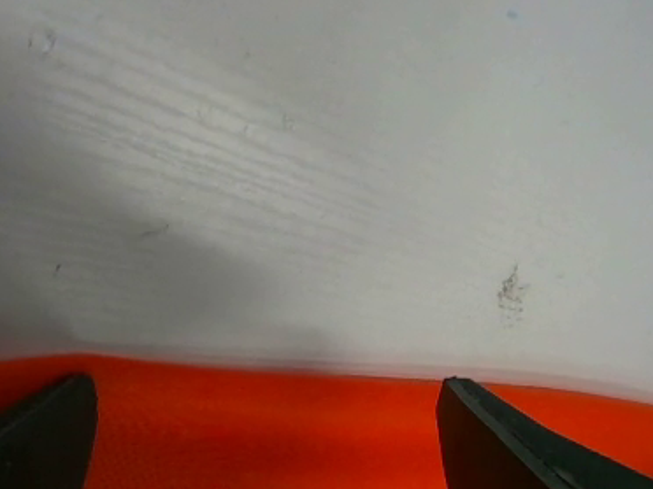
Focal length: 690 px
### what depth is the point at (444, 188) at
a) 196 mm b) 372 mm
a)

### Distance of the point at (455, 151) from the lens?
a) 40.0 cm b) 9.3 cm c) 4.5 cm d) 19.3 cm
d)

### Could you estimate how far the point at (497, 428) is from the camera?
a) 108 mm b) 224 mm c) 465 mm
a)

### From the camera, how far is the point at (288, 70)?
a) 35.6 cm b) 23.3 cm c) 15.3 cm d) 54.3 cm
c)

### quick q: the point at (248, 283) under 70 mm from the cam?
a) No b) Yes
a)

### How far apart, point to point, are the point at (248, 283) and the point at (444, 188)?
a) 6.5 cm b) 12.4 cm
a)

